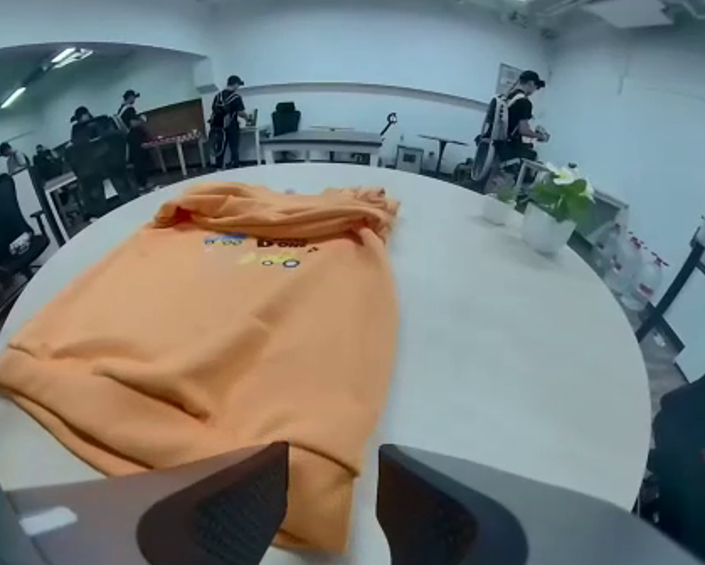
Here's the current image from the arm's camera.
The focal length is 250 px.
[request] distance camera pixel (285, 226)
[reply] Roughly 31 centimeters.
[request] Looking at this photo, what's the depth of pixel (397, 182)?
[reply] Roughly 66 centimeters.
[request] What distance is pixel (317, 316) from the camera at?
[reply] Roughly 20 centimeters.
